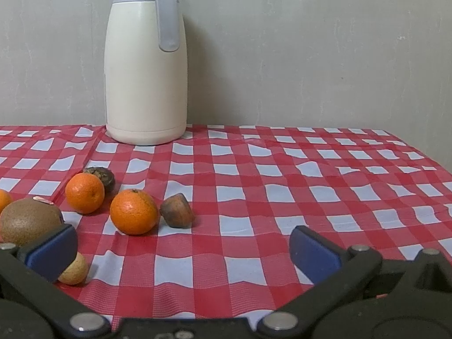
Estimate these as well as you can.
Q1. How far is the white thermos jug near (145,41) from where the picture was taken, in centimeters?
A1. 42.7

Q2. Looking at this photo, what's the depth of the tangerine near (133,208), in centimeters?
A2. 27.1

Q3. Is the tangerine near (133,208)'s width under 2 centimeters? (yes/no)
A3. No

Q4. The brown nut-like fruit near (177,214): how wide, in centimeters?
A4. 2.6

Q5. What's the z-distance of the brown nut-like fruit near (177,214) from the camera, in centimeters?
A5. 28.4

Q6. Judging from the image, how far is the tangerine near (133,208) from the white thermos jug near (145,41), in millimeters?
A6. 251

